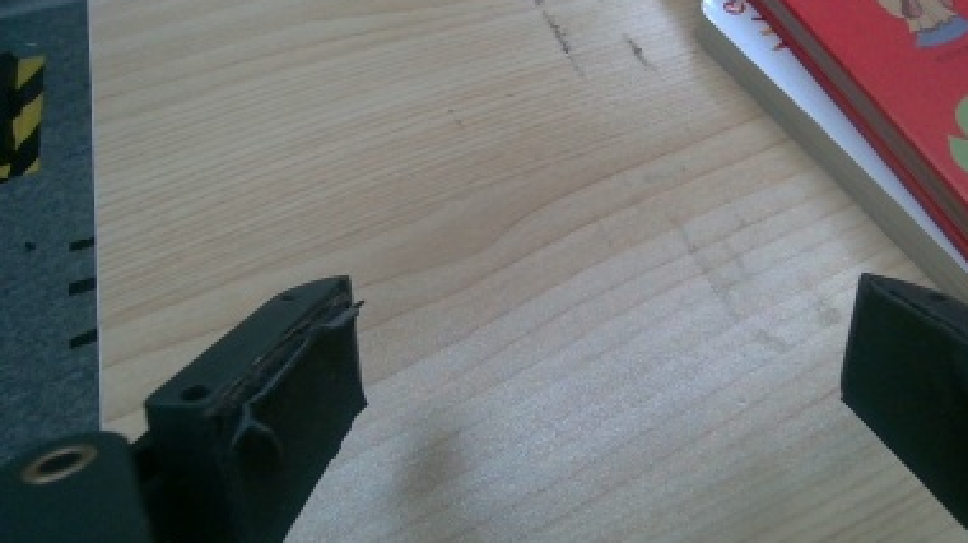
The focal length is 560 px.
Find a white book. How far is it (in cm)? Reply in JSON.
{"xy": [816, 121], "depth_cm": 15.1}
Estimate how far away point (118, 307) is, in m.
0.145
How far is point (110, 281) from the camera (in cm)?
14.9
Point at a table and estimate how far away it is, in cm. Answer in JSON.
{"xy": [510, 217], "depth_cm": 15.2}
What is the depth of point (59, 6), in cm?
118.1
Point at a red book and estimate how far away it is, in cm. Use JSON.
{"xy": [941, 103], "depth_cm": 13.7}
